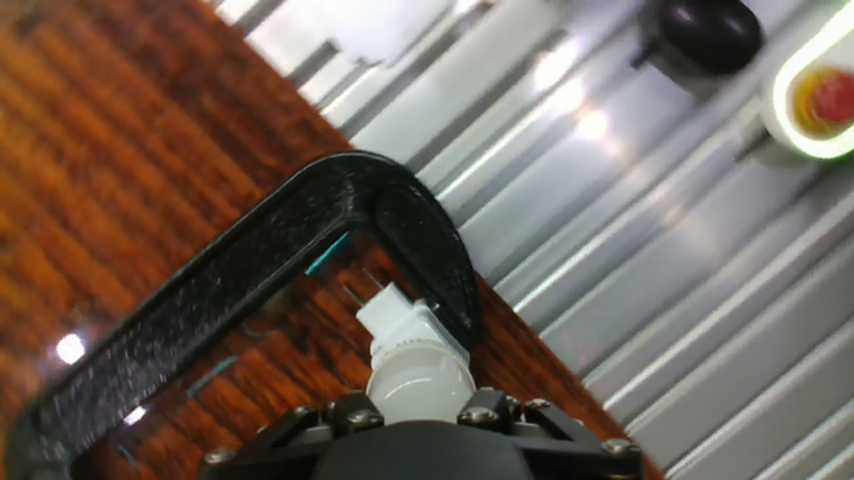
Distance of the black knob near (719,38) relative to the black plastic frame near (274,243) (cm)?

26.3 centimetres.

